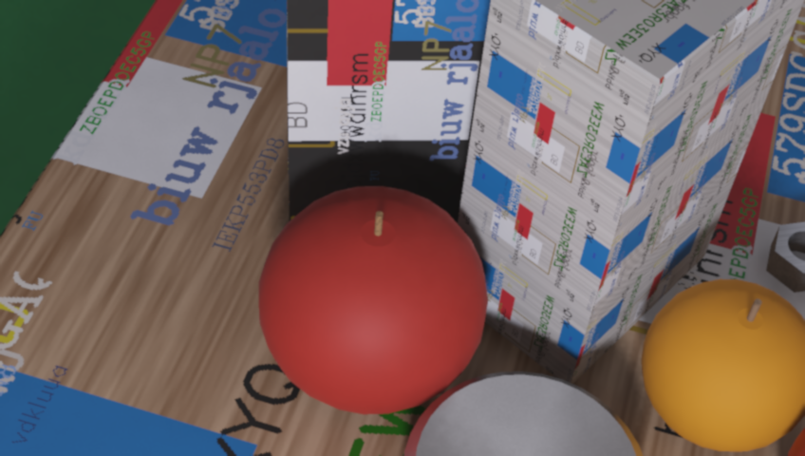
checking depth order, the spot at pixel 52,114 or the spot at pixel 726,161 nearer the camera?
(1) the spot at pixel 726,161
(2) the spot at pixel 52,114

1

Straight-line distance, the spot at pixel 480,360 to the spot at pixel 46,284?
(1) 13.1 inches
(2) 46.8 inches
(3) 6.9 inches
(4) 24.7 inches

3

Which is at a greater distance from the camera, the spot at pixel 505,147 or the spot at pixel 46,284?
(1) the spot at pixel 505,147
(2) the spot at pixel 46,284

2

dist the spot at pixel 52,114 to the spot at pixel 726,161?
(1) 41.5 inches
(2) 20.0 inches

1

